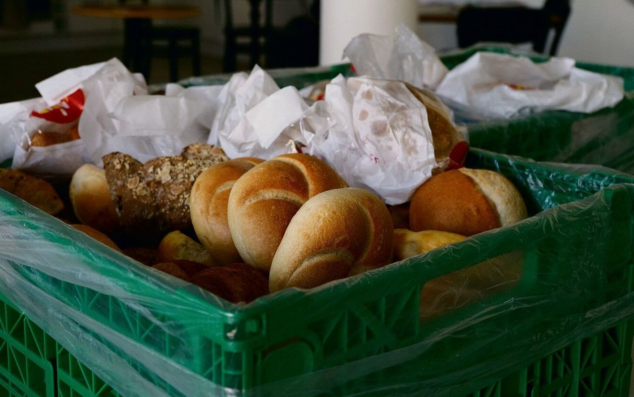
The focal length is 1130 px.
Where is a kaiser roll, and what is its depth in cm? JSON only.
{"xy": [333, 240], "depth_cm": 86.3}
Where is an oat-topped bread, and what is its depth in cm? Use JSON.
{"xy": [156, 188], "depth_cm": 103.5}
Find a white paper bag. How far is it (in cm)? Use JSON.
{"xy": [527, 86], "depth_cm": 144.8}
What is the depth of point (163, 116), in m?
1.14
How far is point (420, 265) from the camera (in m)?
0.81
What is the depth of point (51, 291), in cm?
85.9
